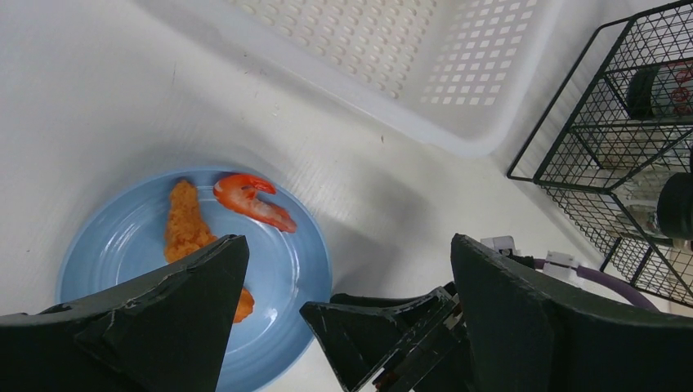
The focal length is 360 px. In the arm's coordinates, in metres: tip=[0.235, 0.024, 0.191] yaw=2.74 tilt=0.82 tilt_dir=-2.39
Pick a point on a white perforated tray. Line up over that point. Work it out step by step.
White perforated tray: at (426, 61)
Going straight down, the gripper lands at: (274, 197)
Error right in the picture: about 0.150 m
Error up in the picture: about 0.123 m
Picture right, in the arm's axes = (cos(yaw), sin(yaw)) = (cos(2.74), sin(2.74)) = (-0.920, 0.391)
Picture up, in the arm's axes = (-sin(yaw), cos(yaw)) = (-0.391, -0.920)
Move = error right * picture right + error up * picture up = 0.150 * (-0.920, 0.391) + 0.123 * (-0.391, -0.920) = (-0.186, -0.055) m
Goal = tip + move = (0.235, 0.024) + (-0.186, -0.055) = (0.049, -0.031) m
Distance to move = sqrt((-0.186)^2 + (-0.055)^2) = 0.194 m
Lined up already (within 0.02 m)? 0.194 >= 0.02, so no
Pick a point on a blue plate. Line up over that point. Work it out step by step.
Blue plate: at (116, 248)
Going straight down, the gripper lands at: (274, 197)
Error right in the picture: about -0.116 m
Error up in the picture: about -0.035 m
Picture right, in the arm's axes = (cos(yaw), sin(yaw)) = (cos(2.74), sin(2.74)) = (-0.920, 0.391)
Picture up, in the arm's axes = (-sin(yaw), cos(yaw)) = (-0.391, -0.920)
Move = error right * picture right + error up * picture up = -0.116 * (-0.920, 0.391) + (-0.035) * (-0.391, -0.920) = (0.120, -0.013) m
Goal = tip + move = (0.235, 0.024) + (0.120, -0.013) = (0.355, 0.011) m
Distance to move = sqrt(0.120^2 + (-0.013)^2) = 0.121 m
Lined up already (within 0.02 m)? 0.121 >= 0.02, so no
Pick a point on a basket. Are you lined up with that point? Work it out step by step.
Basket: at (619, 147)
Going straight down, the gripper lands at: (274, 197)
Error right in the picture: about 0.367 m
Error up in the picture: about 0.043 m
Picture right, in the arm's axes = (cos(yaw), sin(yaw)) = (cos(2.74), sin(2.74)) = (-0.920, 0.391)
Picture up, in the arm's axes = (-sin(yaw), cos(yaw)) = (-0.391, -0.920)
Move = error right * picture right + error up * picture up = 0.367 * (-0.920, 0.391) + 0.043 * (-0.391, -0.920) = (-0.354, 0.104) m
Goal = tip + move = (0.235, 0.024) + (-0.354, 0.104) = (-0.119, 0.128) m
Distance to move = sqrt((-0.354)^2 + 0.104^2) = 0.369 m
Lined up (within 0.02 m)? 0.369 >= 0.02, so no
